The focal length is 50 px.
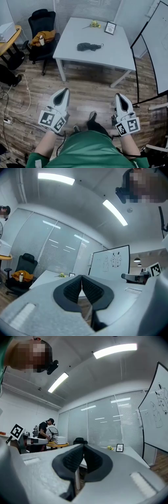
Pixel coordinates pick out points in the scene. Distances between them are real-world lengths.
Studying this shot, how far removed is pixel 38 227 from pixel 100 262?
2265mm

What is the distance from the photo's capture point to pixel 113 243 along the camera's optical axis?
3.080 metres

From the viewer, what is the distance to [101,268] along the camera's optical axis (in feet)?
4.317

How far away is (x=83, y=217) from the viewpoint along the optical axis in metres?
2.104

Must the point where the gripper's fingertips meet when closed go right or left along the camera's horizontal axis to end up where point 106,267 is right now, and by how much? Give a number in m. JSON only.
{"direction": "right", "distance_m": 0.572}

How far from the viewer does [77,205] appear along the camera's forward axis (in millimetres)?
1835

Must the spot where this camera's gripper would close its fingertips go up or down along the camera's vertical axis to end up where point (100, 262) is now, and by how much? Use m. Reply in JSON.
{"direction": "down", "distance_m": 0.250}

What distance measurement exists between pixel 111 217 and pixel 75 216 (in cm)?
171.7

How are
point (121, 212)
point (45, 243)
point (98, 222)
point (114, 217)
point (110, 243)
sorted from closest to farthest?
point (45, 243)
point (121, 212)
point (114, 217)
point (98, 222)
point (110, 243)

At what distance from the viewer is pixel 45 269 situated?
1.166 metres

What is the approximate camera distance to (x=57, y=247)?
141.8 centimetres

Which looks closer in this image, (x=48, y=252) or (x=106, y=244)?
(x=48, y=252)

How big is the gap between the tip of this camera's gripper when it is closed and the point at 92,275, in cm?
160.3

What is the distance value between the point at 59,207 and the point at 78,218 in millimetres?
1035

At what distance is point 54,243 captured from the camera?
54.60 inches

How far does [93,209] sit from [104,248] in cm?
205.1

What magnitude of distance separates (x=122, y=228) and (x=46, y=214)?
11.805ft

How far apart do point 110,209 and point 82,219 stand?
1.286m

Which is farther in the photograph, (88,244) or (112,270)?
(88,244)

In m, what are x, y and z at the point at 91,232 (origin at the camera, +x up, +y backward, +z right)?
(0.938, -2.229, 0.369)

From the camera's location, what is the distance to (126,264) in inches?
30.49

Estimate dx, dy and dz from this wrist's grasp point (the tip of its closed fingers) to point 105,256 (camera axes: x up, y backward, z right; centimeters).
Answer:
(-8.3, -121.6, 59.8)

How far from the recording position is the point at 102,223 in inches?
86.64

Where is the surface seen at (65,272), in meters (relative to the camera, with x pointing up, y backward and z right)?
(-0.642, -1.439, -0.591)

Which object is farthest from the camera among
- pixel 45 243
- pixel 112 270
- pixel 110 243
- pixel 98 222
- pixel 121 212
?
pixel 110 243

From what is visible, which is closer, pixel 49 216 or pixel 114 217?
pixel 49 216

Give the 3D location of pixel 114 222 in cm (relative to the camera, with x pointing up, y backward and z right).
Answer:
(148.3, -202.1, 155.8)
